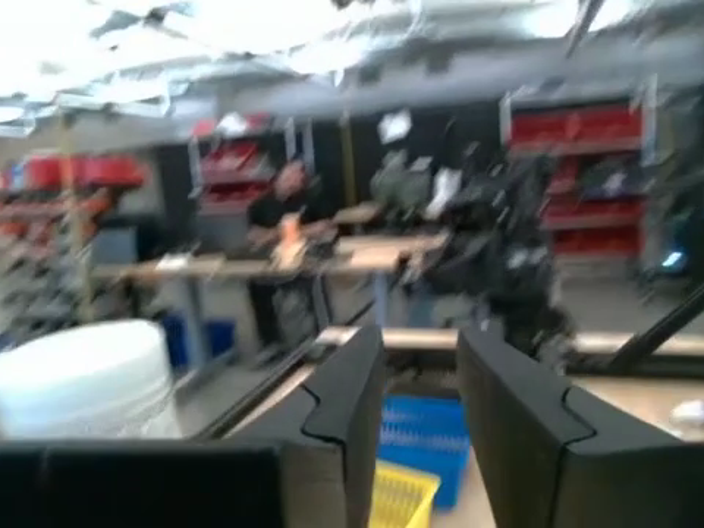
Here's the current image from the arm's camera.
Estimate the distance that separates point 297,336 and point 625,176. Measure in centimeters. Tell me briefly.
The straight-line distance between point 297,336 and point 625,176 is 288.0 centimeters.
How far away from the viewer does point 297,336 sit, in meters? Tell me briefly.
Measured from the camera, point 297,336 is 3.588 meters away.
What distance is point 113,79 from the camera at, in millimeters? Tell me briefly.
Looking through the camera, point 113,79 is about 4319 millimeters away.
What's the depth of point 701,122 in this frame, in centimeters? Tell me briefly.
Seen from the camera, point 701,122 lies at a depth of 340.0 centimeters.
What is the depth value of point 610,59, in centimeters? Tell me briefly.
Looking through the camera, point 610,59 is about 359.9 centimeters away.
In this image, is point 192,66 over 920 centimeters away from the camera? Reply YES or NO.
NO
